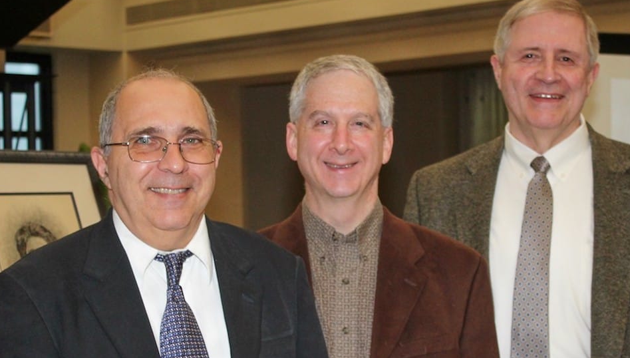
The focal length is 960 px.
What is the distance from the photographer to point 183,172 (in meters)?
1.57

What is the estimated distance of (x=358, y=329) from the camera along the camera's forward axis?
6.25 ft

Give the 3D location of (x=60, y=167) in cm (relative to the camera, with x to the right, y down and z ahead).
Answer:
(-69, -3, 264)

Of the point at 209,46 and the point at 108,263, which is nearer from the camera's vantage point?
the point at 108,263

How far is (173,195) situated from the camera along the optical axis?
1546 mm

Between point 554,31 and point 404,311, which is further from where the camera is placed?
point 554,31

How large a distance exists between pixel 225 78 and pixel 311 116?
24.7ft

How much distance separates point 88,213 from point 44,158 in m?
0.19

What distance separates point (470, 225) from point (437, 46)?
5348 mm

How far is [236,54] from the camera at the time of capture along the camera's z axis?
9.18 metres

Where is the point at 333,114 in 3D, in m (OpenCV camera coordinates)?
(0.04, -0.13, 1.93)

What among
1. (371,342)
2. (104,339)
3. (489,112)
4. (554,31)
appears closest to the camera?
(104,339)

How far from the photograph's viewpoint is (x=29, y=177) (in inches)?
100

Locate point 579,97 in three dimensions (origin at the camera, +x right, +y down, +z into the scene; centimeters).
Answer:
(64, -20, 231)

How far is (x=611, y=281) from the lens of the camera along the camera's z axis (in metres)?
2.17

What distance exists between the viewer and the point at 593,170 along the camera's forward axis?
2.31 m

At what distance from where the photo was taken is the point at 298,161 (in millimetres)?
2033

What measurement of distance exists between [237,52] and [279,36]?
733mm

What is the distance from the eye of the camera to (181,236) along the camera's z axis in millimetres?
1578

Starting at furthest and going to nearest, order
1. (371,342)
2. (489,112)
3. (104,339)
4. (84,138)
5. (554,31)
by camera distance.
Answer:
(84,138)
(489,112)
(554,31)
(371,342)
(104,339)

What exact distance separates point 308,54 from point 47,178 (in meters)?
6.07

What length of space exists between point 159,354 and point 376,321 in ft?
1.82

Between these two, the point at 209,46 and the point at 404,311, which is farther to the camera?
the point at 209,46
